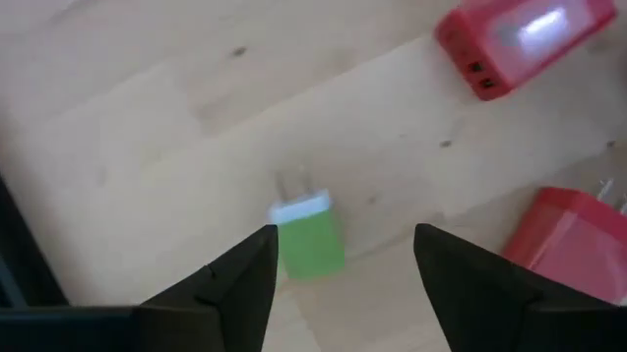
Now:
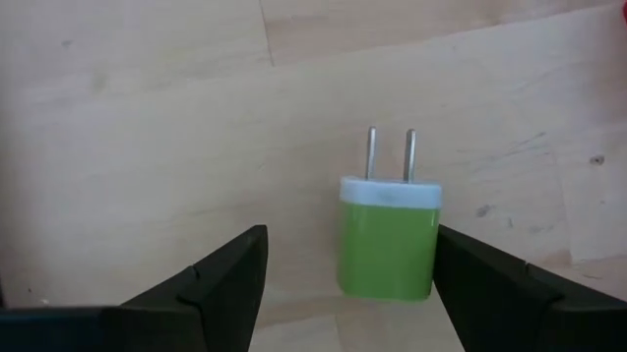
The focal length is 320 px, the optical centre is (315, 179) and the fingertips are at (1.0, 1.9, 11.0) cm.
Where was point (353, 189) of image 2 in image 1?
[275, 215]
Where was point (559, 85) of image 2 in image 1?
[405, 100]
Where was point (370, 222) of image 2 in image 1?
[293, 232]
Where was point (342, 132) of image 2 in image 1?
[262, 174]
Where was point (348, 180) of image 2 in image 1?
[272, 210]
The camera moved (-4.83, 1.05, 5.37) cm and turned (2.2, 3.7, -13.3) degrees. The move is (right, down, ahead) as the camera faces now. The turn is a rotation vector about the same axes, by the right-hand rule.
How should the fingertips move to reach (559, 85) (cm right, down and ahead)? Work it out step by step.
Match in image 1: (405, 100)
Lens distortion: small
Corrected for the turn = (405, 100) rotated by (-2.2, -3.7, 13.3) degrees = (397, 134)
Disparity in x = 397 - 559 = -162 px
Pixels from centre = 397 - 315 = 82 px
Depth = (focal length · move right - pixels from centre · move ahead) / disparity = (320 · (-4.83) - 82 · 5.37) / (-162) = (-1545.6 - 440.34) / (-162) = -1985.94 / (-162) = 12.3 cm
Right of the camera = (x - centre x) · depth / focal length = (559 - 315) · 12.3 / 320 = 9.4 cm
Down from the camera = (y - centre y) · depth / focal length = (85 - 179) · 12.3 / 320 = -3.6 cm
Offset = (right, down, depth) - fingertips = (9.4, -3.6, 12.3) - (1.0, 1.9, 11.0) = (8.4, -5.5, 1.3) cm
Between the fingers? no
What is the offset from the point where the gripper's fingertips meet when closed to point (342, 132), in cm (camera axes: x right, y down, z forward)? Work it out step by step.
Match in image 1: (262, 174)
Lens distortion: small
Corrected for the turn = (262, 174) rotated by (-2.2, -3.7, 13.3) degrees = (242, 172)
Disparity in x = 242 - 342 = -100 px
Pixels from centre = 242 - 315 = -73 px
Depth = (focal length · move right - pixels from centre · move ahead) / disparity = (320 · (-4.83) - (-73) · 5.37) / (-100) = (-1545.6 - (-392.01)) / (-100) = -1153.59 / (-100) = 11.5 cm
Right of the camera = (x - centre x) · depth / focal length = (342 - 315) · 11.5 / 320 = 1.0 cm
Down from the camera = (y - centre y) · depth / focal length = (132 - 179) · 11.5 / 320 = -1.7 cm
Offset = (right, down, depth) - fingertips = (1.0, -1.7, 11.5) - (1.0, 1.9, 11.0) = (0.0, -3.6, 0.5) cm
Between the fingers? no
